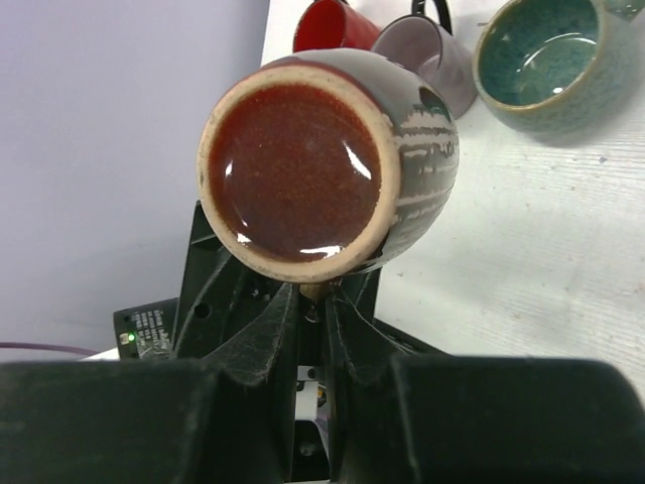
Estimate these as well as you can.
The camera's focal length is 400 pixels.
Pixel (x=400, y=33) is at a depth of 0.392 m.
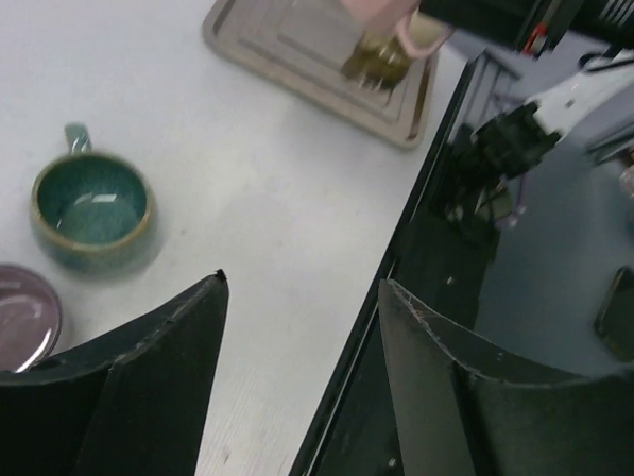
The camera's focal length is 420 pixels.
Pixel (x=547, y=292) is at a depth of 0.639 m.
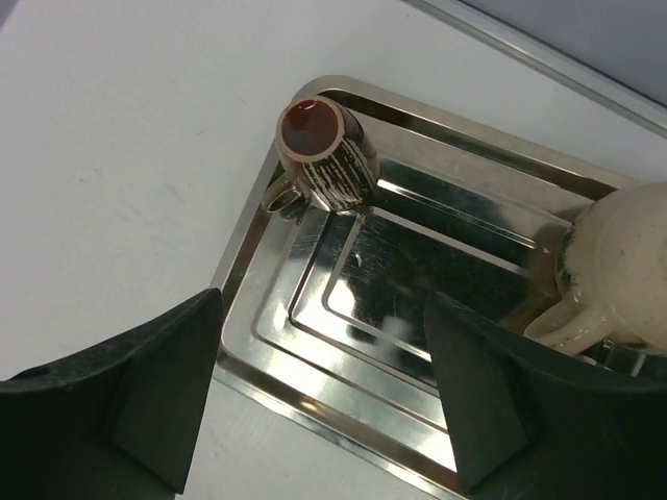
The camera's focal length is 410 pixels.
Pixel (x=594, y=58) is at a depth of 0.318 m.
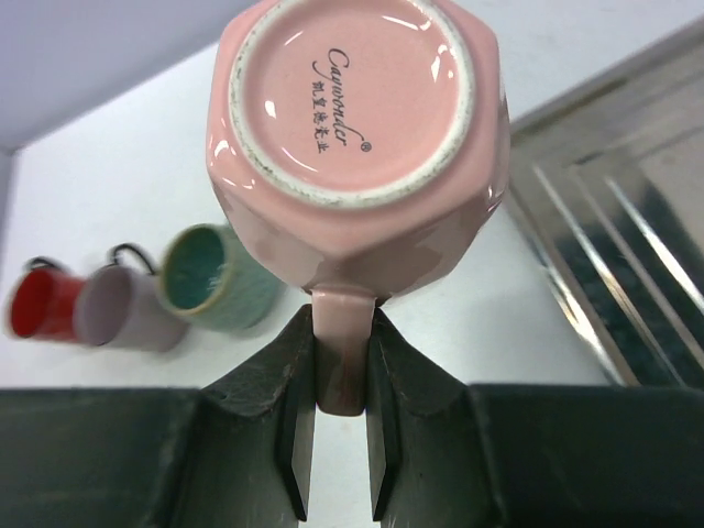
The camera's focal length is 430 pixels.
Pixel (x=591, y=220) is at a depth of 0.362 m.
